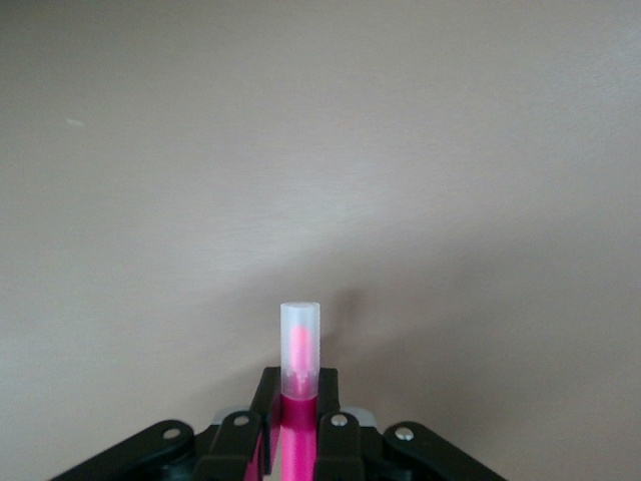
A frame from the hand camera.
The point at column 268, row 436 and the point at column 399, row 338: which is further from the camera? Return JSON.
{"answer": "point at column 399, row 338"}
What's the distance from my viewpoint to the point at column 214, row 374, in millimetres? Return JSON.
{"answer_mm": 220}
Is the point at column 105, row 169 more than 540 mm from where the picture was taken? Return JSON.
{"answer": false}
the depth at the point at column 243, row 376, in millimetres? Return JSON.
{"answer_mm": 219}
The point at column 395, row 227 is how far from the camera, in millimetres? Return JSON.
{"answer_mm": 215}
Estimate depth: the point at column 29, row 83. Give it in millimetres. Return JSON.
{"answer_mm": 224}
